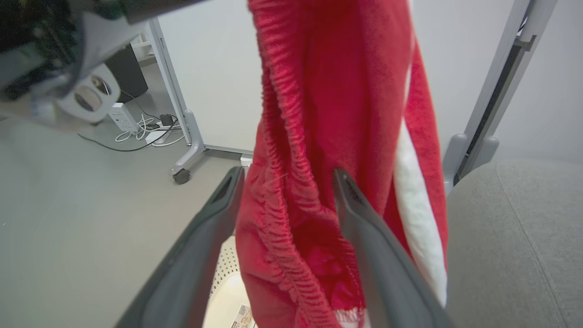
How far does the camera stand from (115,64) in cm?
161.4

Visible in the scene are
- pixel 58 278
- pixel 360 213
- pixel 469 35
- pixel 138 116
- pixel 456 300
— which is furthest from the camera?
pixel 138 116

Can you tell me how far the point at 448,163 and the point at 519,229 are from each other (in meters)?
0.47

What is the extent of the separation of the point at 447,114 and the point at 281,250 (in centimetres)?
68.7

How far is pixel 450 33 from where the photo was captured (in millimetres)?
500

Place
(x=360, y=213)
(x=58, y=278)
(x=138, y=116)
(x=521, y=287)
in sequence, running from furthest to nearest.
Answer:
1. (x=138, y=116)
2. (x=58, y=278)
3. (x=521, y=287)
4. (x=360, y=213)

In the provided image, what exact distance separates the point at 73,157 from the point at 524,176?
1.69 m

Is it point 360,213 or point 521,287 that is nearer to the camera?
point 360,213

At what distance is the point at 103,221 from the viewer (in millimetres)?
762

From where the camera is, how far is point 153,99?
1.74 metres

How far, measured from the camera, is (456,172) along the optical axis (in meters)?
0.70

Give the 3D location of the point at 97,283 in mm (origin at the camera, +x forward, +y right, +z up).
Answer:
(582, -522, -328)

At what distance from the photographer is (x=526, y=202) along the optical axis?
289 millimetres

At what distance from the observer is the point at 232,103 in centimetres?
81.3

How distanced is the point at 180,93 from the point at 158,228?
50.5 cm

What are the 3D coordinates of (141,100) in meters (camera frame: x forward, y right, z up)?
(1.751, -1.177, 0.498)

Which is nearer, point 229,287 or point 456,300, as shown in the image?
point 456,300

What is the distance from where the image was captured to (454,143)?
64.0cm

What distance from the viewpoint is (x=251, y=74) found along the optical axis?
0.72m

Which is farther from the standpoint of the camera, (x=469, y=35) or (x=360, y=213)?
(x=469, y=35)

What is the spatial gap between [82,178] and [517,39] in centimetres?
156.6

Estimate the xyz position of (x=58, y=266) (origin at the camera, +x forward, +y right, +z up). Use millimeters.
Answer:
(625, -684, -308)

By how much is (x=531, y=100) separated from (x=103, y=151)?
1709 mm
